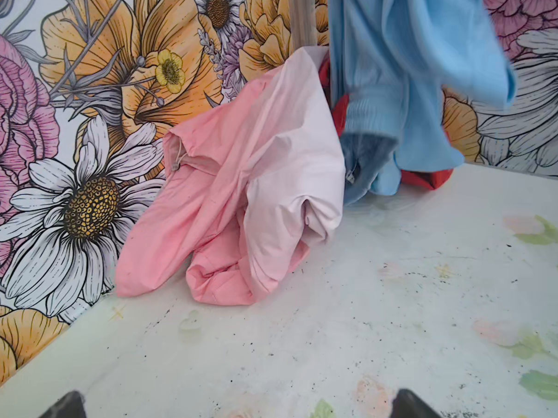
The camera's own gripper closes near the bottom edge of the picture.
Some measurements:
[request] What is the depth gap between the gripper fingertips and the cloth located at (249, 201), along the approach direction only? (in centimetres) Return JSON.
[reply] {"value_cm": 36.0}
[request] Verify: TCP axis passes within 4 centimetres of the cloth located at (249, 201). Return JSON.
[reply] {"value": false}
